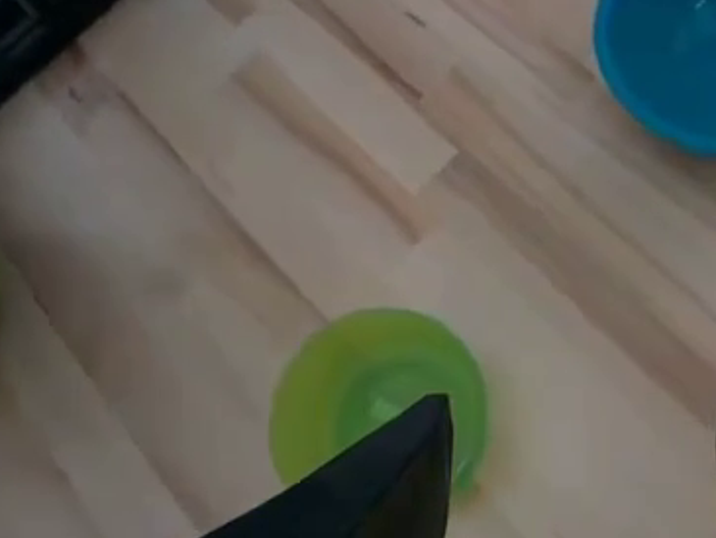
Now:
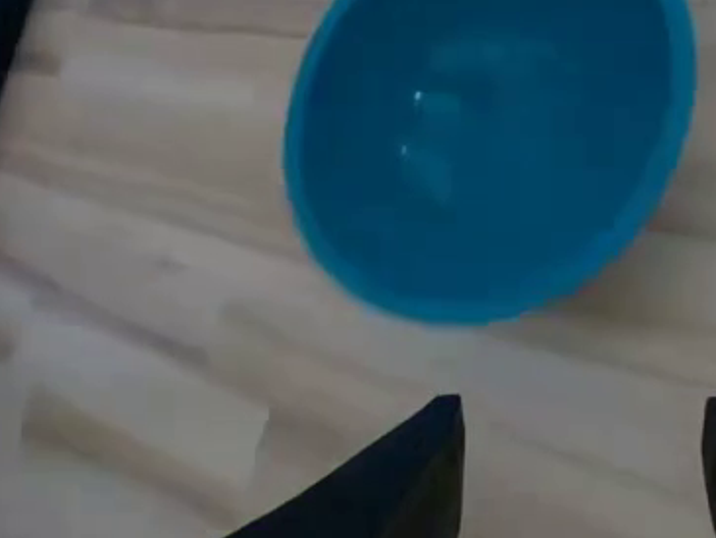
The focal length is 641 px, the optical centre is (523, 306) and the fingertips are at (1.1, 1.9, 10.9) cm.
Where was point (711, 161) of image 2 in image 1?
out of view
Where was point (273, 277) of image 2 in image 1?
[502, 67]
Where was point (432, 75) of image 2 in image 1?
out of view
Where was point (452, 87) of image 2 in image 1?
out of view
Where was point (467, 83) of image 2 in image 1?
out of view
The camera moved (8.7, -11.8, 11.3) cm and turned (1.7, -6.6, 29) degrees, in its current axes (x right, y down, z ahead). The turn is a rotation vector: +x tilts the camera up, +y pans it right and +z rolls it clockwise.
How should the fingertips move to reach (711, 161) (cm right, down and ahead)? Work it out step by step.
In image 1: out of view, so can't triangulate
Depth ≈ 24.6 cm
Right of the camera = (x - centre x) × depth / focal length = (711 - 523) × 24.6 / 641 = 7.2 cm
Down from the camera = (y - centre y) × depth / focal length = (161 - 306) × 24.6 / 641 = -5.6 cm
Offset = (right, down, depth) - fingertips = (7.2, -5.6, 24.6) - (1.1, 1.9, 10.9) = (6.1, -7.5, 13.7) cm
Would closing now pinch that exact spot? no
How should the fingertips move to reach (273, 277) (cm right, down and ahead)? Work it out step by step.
In image 1: (502, 67)
Lens distortion: small
With the camera's turn undone = (502, 67) rotated by (-1.7, 6.6, -29) degrees = (466, 111)
Parallax in x = 466 - 273 = 193 px
Pixels from centre = 466 - 523 = -57 px
Depth = (focal length × move right - pixels from centre × move ahead) / parallax = (641 × 8.7 - (-57) × 11.3) / 193 = (5576.7 - (-644.1)) / 193 = 6220.8 / 193 = 32.2 cm
Right of the camera = (x - centre x) × depth / focal length = (273 - 523) × 32.2 / 641 = -12.6 cm
Down from the camera = (y - centre y) × depth / focal length = (277 - 306) × 32.2 / 641 = -1.5 cm
Offset = (right, down, depth) - fingertips = (-12.6, -1.5, 32.2) - (1.1, 1.9, 10.9) = (-13.7, -3.4, 21.3) cm
Would closing now pinch that exact spot? no
